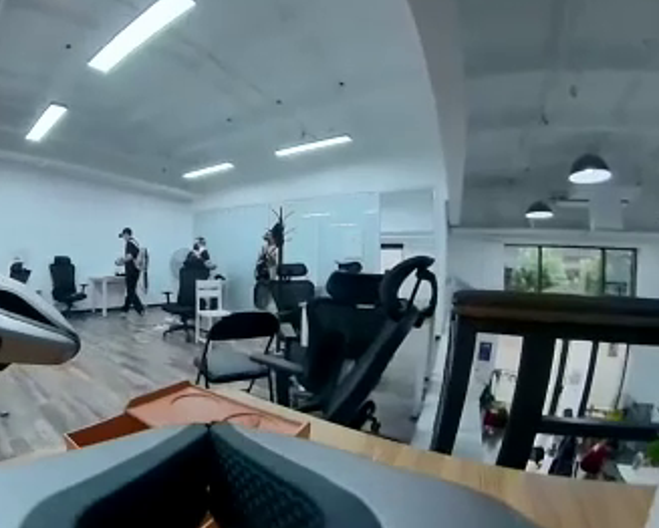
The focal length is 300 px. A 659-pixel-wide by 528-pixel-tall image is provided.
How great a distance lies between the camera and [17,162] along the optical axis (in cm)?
316.1

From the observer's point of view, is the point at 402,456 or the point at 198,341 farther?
the point at 198,341

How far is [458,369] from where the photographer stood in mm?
660

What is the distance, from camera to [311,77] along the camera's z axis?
4.137 metres

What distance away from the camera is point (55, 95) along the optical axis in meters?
2.983

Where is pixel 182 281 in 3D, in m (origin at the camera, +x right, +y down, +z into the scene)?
(-2.092, 0.242, 4.035)

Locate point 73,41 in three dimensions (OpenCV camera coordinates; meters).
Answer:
(-2.646, -2.719, 2.221)

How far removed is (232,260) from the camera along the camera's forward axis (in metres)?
5.967

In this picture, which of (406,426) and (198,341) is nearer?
(406,426)

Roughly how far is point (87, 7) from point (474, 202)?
725.4 cm

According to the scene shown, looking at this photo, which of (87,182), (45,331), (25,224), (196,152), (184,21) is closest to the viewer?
(45,331)

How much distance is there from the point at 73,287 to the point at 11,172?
2382mm

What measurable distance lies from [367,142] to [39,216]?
6.084m

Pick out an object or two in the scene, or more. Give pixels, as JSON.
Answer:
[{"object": "box", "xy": [186, 416]}]

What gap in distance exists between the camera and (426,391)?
8.691ft

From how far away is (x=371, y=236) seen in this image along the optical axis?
543.6 centimetres

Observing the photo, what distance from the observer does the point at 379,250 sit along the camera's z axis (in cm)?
538.9

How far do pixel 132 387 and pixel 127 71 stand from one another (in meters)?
4.006
